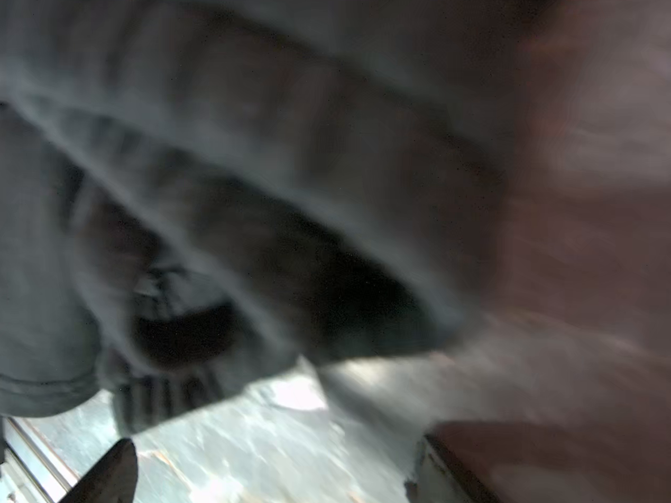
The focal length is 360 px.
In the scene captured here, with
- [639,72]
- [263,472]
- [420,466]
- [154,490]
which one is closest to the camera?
[639,72]

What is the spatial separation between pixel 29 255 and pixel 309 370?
102mm

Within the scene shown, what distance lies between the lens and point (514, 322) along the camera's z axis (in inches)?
3.48

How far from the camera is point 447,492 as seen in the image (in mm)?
83

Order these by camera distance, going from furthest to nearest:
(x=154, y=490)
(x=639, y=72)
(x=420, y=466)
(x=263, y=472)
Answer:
(x=154, y=490) → (x=263, y=472) → (x=420, y=466) → (x=639, y=72)

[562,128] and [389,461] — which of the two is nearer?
[562,128]

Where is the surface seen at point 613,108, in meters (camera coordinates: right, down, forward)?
(0.051, -0.025, 0.078)

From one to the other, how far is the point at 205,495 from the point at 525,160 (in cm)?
16.1

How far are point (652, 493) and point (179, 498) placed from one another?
0.535 ft

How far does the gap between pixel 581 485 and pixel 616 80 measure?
3.04 inches

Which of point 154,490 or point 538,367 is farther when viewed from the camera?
point 154,490

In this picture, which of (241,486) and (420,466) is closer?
(420,466)

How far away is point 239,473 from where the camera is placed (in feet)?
0.436

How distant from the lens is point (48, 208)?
0.099 meters

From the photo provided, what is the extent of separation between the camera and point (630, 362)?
8.1cm

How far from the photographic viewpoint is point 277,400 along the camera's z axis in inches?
4.75

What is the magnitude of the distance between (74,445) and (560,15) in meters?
0.287

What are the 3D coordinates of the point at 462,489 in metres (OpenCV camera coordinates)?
(0.025, 0.046, 0.079)

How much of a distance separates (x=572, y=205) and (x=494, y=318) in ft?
0.088

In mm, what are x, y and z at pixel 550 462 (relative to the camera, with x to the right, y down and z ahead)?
(46, 44, 89)

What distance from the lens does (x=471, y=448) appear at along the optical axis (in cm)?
9.5

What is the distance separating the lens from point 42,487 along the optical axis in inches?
8.99

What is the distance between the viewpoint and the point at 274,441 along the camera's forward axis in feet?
0.404
